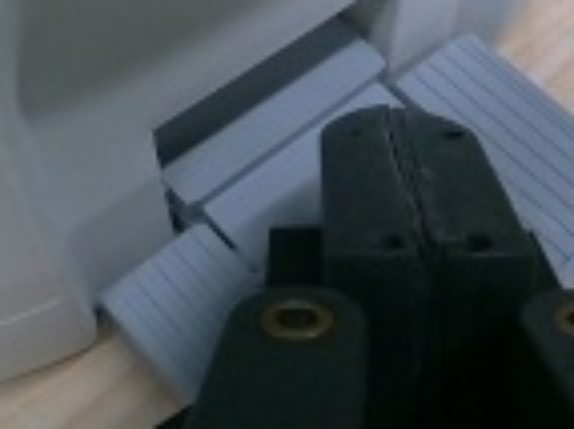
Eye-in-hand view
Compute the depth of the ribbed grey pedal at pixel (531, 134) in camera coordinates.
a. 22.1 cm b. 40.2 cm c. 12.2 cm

c

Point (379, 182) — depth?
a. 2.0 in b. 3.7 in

b

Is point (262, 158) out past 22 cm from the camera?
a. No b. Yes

a

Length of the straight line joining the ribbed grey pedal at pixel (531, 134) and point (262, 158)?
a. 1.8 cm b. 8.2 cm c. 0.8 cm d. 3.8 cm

d

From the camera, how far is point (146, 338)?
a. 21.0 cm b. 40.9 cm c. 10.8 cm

c

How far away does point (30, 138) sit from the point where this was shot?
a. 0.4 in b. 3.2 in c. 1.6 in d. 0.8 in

b

